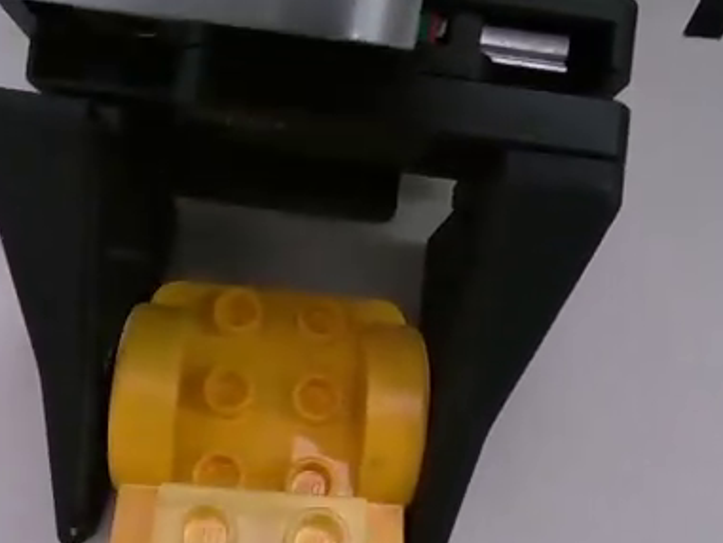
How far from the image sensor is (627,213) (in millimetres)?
201

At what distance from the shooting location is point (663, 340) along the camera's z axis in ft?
0.602

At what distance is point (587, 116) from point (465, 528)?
0.087m

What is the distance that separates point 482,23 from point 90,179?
64 millimetres

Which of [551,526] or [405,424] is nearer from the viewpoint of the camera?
[405,424]

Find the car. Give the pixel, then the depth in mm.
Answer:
[251,540], 107 mm

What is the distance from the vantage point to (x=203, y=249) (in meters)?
0.176

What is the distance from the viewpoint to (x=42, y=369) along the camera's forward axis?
121 millimetres

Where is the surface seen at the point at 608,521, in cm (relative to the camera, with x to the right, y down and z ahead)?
(5.3, 5.4, 15.8)

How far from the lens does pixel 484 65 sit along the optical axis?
11.6 centimetres

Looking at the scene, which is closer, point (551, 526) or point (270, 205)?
point (551, 526)

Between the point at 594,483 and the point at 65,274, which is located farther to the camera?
the point at 594,483

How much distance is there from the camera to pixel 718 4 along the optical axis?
0.302ft

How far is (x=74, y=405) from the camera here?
123 mm

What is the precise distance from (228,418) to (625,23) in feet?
0.303

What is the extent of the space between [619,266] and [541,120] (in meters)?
0.091

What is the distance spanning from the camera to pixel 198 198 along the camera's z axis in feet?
0.586

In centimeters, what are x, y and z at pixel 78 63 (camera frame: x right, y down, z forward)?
(-4.2, -3.1, 11.2)
